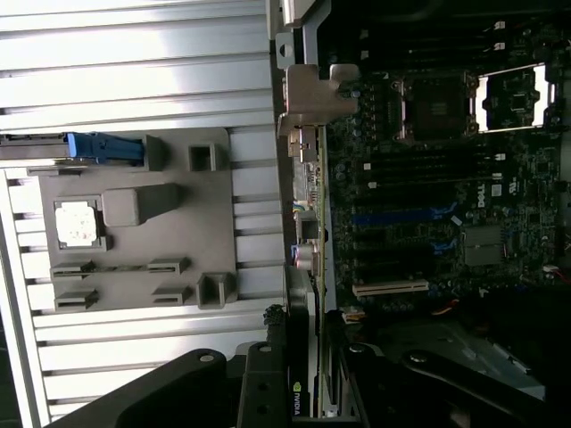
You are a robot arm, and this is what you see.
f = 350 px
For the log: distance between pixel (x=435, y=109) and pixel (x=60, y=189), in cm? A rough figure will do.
about 44cm

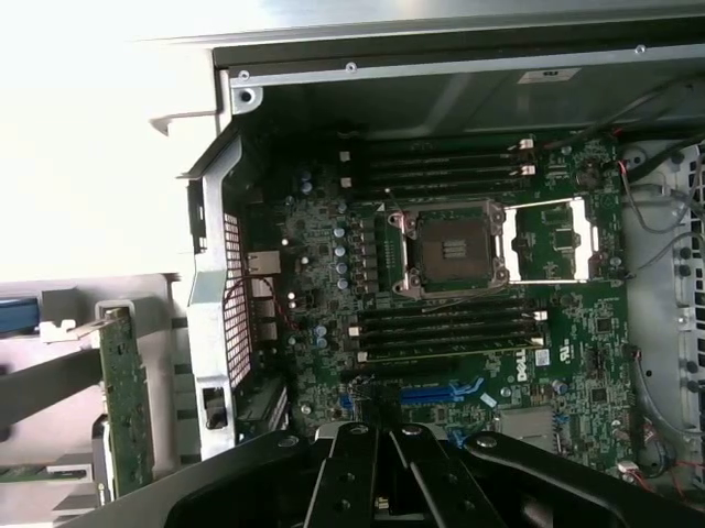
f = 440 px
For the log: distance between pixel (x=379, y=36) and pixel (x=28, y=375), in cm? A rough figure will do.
about 30cm

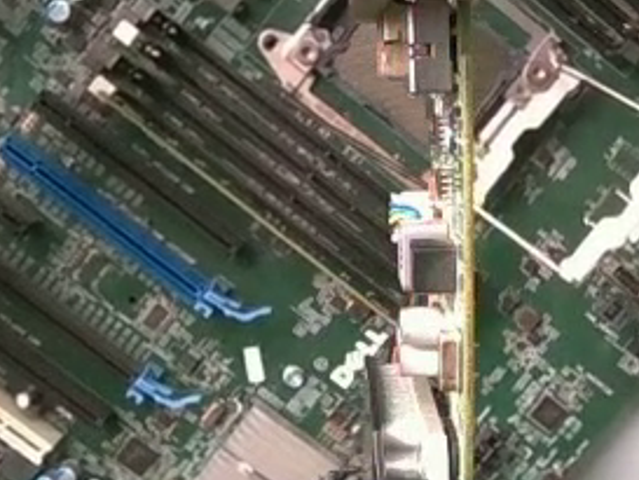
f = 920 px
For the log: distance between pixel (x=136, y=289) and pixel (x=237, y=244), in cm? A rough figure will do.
about 4cm

